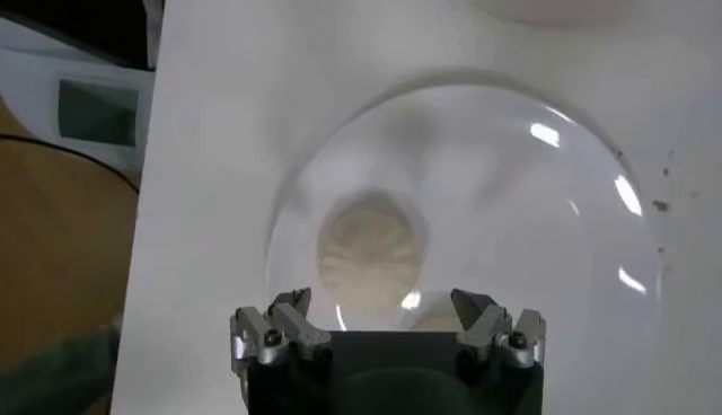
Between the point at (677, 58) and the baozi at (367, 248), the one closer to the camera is the baozi at (367, 248).
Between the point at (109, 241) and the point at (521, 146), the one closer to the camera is the point at (521, 146).
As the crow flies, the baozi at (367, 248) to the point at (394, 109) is 111 mm.
